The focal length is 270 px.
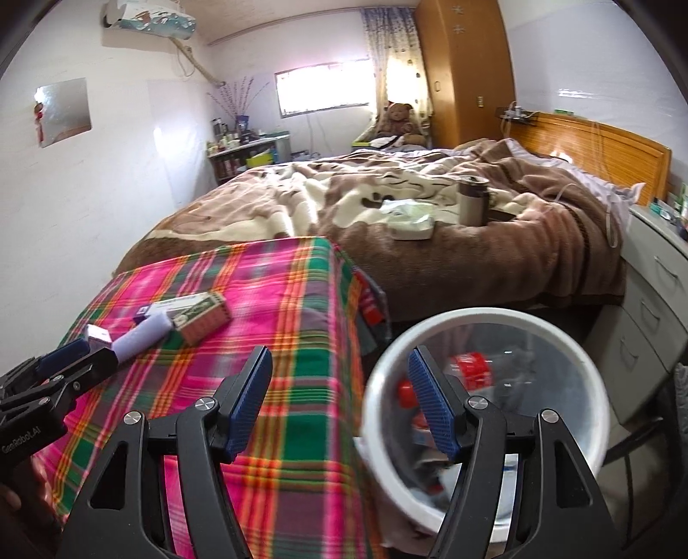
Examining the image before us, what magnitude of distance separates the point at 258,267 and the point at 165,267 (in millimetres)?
238

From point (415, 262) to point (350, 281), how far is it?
146 mm

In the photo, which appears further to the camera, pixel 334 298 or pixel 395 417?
pixel 334 298

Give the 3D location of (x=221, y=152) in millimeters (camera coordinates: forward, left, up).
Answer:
(2050, 1070, 1228)

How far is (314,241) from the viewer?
0.46 m

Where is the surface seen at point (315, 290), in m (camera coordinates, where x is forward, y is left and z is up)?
(0.341, 0.029, -0.006)

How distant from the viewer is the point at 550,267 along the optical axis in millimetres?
492

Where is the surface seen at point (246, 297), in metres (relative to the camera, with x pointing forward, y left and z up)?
(0.347, 0.124, -0.016)

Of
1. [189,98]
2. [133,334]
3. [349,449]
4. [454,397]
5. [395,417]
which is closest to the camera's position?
[454,397]

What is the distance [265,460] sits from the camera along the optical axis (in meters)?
0.17

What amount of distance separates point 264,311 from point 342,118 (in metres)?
2.54

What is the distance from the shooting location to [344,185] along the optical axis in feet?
2.69

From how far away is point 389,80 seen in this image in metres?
1.88

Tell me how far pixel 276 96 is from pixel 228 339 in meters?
2.70

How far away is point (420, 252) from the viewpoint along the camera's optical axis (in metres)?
0.54

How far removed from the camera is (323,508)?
13.2cm

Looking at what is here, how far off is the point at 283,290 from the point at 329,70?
2618mm

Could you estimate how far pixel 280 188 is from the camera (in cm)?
100.5

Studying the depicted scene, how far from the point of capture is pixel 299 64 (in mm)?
1894

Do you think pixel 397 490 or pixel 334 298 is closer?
pixel 397 490

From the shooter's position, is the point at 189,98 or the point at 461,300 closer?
the point at 461,300

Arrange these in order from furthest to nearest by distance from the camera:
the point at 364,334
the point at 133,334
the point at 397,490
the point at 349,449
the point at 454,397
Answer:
the point at 364,334, the point at 133,334, the point at 349,449, the point at 397,490, the point at 454,397

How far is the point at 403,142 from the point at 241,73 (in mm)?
1804
